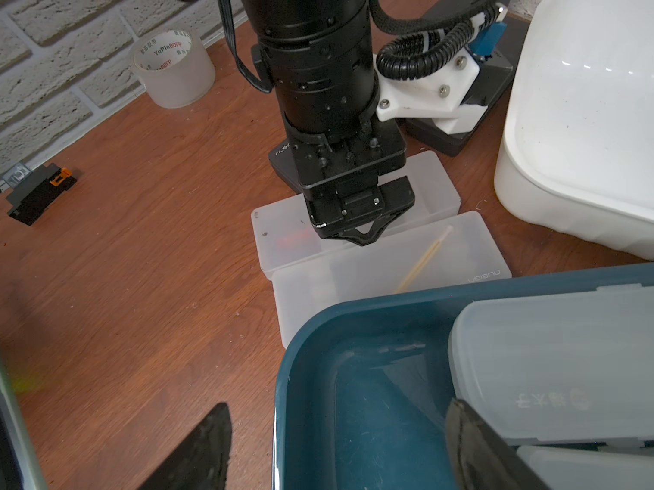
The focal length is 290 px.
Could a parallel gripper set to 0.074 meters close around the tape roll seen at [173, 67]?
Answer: Nope.
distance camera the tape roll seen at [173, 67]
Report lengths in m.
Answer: 0.370 meters from the camera.
